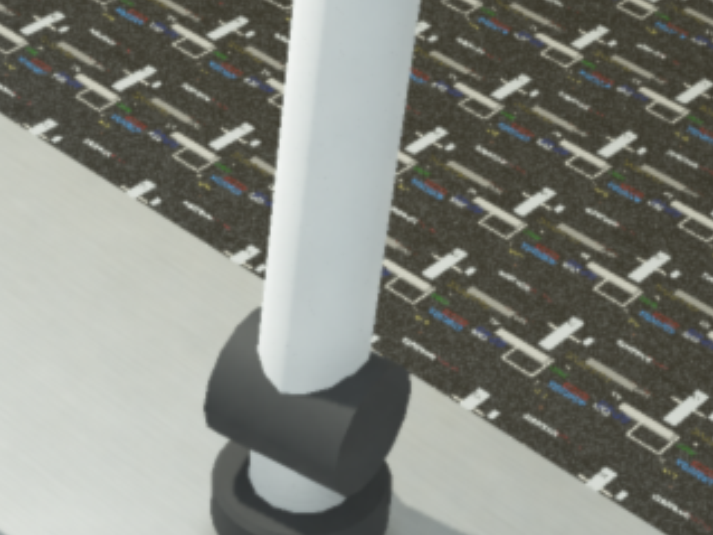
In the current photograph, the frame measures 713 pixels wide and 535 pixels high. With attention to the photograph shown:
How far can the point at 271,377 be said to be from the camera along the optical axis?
4.133ft

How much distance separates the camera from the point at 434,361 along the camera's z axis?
2563 millimetres

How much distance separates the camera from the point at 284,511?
131.2 centimetres

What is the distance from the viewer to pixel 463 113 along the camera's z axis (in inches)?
116.75

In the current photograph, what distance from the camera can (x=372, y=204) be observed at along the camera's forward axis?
1184 millimetres

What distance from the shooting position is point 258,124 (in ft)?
9.550

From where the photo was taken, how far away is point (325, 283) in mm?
1207
